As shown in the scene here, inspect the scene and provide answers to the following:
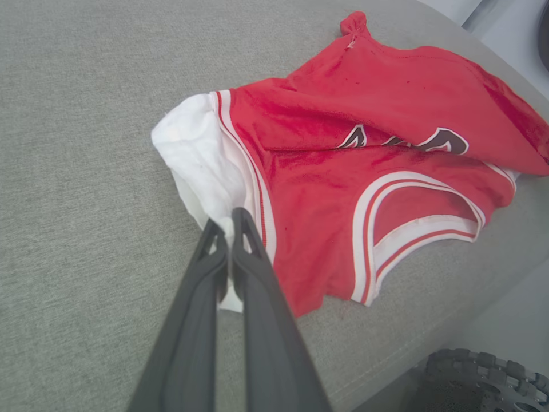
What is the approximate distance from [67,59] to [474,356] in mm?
659

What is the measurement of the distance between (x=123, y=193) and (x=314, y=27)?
32.5 cm

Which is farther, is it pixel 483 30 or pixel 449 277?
pixel 483 30

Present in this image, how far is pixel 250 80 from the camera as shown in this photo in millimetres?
266

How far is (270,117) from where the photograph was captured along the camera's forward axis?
219 mm

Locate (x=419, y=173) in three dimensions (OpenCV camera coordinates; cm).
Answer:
(13.2, -3.0, 27.1)

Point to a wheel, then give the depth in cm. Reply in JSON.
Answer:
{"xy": [494, 383], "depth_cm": 42.6}

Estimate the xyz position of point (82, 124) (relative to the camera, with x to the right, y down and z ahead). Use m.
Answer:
(-0.143, -0.061, 0.190)

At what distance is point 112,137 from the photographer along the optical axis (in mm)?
193

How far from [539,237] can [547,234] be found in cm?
1.8

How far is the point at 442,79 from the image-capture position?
0.315 m

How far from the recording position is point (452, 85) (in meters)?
0.310

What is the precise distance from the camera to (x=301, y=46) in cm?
32.5

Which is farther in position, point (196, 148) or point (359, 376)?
point (359, 376)

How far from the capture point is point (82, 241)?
0.157m

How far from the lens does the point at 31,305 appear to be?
0.136 m

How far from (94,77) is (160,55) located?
6.7 cm

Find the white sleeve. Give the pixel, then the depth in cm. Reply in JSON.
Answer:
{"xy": [196, 154], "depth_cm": 14.0}

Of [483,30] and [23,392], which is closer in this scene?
[23,392]
